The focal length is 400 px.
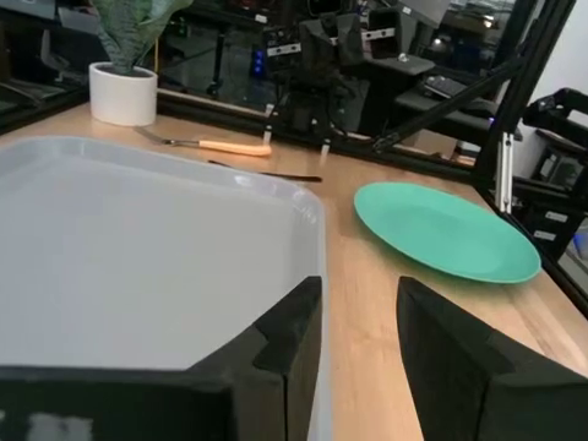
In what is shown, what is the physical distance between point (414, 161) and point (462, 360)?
2.584ft

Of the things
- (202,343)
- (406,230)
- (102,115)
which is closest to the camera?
(202,343)

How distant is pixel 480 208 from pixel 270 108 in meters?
0.410

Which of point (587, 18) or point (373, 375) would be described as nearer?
point (373, 375)

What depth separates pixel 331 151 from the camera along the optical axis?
2.605ft

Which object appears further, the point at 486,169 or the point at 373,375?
the point at 486,169

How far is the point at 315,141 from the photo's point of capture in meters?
0.751

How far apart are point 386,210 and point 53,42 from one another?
2.214 meters

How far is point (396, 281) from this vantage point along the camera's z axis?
0.429 m

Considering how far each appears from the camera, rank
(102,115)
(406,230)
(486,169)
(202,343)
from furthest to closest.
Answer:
(486,169) → (102,115) → (406,230) → (202,343)

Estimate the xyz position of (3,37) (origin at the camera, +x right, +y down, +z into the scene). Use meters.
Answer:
(-1.772, -1.119, 2.543)

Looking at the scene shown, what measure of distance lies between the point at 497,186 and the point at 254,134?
477 millimetres

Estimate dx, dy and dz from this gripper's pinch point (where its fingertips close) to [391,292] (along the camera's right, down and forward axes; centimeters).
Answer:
(8.4, 5.4, 29.8)

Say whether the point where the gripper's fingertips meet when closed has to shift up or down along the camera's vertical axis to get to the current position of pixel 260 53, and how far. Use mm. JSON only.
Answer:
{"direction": "up", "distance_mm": 258}

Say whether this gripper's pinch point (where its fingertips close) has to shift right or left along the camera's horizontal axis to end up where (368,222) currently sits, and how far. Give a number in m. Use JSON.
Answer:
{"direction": "right", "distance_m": 0.079}

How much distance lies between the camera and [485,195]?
2.557ft

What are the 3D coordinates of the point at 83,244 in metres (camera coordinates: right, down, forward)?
(-0.186, 0.021, 0.364)

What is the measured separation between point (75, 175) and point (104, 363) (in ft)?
0.929

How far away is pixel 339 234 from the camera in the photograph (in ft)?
1.620

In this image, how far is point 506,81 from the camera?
731 millimetres

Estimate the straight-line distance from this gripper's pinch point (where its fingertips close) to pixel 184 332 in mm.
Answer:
221

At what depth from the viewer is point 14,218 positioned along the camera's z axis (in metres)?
0.372

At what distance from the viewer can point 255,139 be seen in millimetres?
734

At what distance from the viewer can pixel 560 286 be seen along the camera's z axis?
1.691ft

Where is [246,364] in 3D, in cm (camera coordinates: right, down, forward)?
(-0.7, 2.2, 6.1)

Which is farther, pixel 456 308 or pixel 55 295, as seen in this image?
pixel 55 295

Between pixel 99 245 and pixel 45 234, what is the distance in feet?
0.151
